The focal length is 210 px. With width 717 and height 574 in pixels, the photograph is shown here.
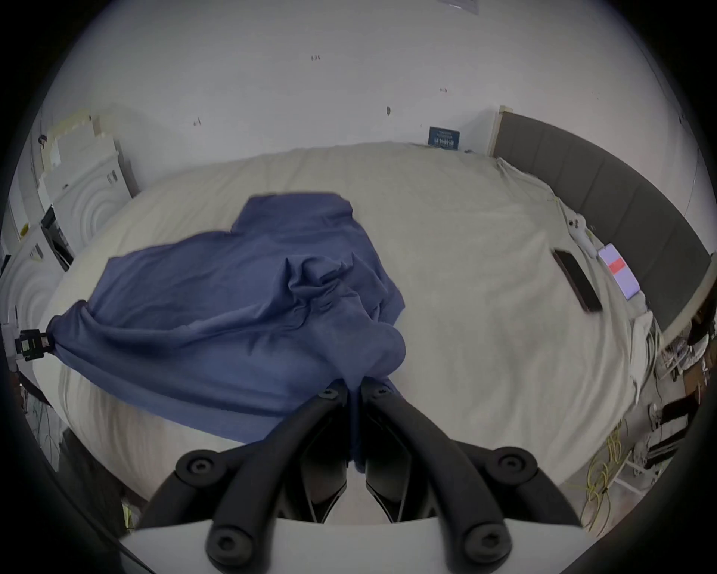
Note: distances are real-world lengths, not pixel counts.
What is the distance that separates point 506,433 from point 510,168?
0.921m

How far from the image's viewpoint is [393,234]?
330 mm

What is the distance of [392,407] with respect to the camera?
7.5 centimetres

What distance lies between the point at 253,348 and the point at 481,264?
0.323 metres

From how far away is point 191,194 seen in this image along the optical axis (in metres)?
0.496

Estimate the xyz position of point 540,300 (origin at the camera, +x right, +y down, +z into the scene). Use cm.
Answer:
(28.0, 2.0, 24.9)

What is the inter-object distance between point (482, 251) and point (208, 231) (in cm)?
47.3

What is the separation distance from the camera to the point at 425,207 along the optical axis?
0.390 meters

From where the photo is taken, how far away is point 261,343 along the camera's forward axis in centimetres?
18.0

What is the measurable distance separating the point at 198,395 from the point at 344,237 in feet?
0.871

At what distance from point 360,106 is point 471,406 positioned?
44.26 inches

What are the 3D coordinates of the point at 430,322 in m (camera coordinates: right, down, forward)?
(0.080, 0.039, 0.228)

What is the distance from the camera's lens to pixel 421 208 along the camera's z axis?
38.8cm

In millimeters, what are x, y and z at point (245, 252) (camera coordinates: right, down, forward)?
(-163, -51, 274)

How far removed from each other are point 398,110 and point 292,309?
1066 millimetres

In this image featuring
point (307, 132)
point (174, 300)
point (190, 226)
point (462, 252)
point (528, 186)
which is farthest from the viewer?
point (307, 132)

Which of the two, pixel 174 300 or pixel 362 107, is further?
pixel 362 107

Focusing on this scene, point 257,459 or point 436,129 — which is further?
point 436,129

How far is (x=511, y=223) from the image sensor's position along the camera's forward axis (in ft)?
1.226

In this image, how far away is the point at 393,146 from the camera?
789 millimetres

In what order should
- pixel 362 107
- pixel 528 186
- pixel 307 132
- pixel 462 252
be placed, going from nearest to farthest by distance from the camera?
1. pixel 462 252
2. pixel 528 186
3. pixel 362 107
4. pixel 307 132

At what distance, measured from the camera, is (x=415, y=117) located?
80.0cm

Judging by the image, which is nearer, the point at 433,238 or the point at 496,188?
the point at 433,238
